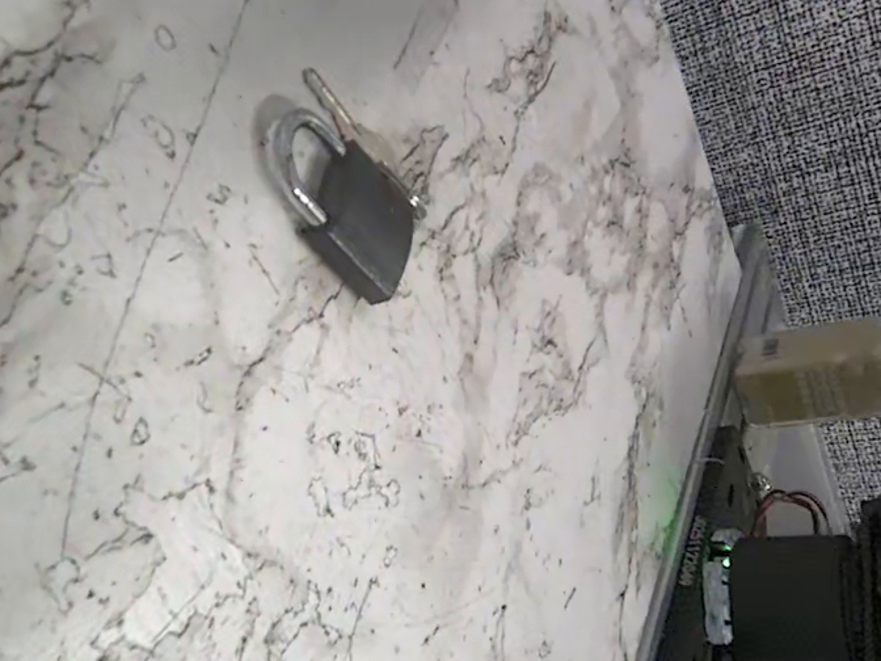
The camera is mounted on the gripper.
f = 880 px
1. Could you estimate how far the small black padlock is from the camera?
23.1 cm
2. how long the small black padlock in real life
5.0 cm
